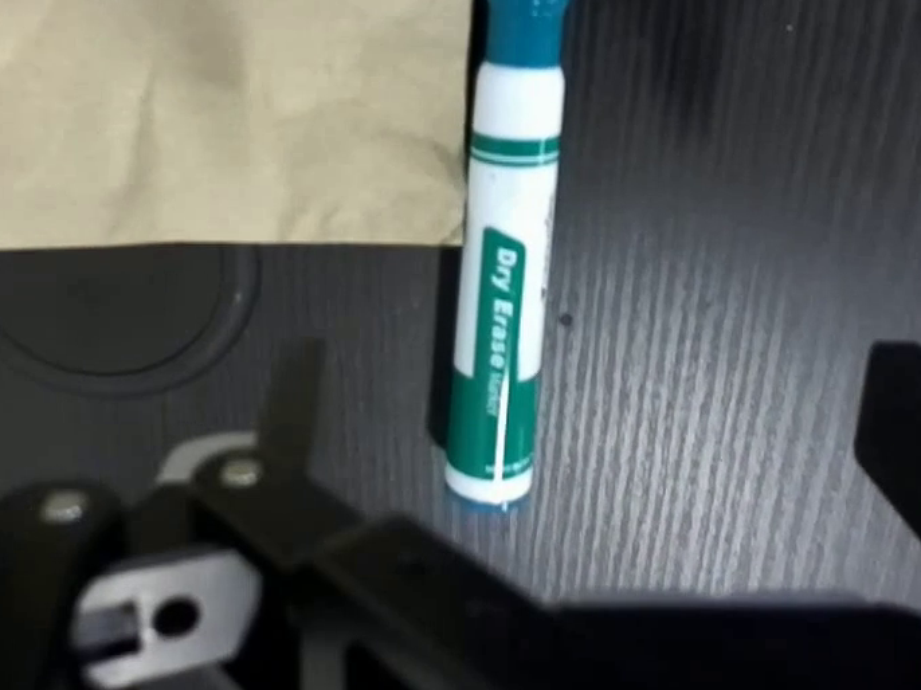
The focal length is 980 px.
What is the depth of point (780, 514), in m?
0.24
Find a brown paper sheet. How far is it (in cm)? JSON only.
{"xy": [198, 23], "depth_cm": 19.3}
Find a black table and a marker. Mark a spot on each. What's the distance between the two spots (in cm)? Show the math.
Black table: pixel (751, 291), depth ≈ 22.0 cm
Marker: pixel (509, 183), depth ≈ 18.9 cm
Gap across the image ≈ 6.1 cm
Depth gap = 22.0 − 18.9 = 3.1 cm
Straight-line distance = √(gap across the image² + depth gap²) = √(6.1² + 3.1²) = 6.8 cm
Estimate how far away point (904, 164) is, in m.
0.21
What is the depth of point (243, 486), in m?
0.11
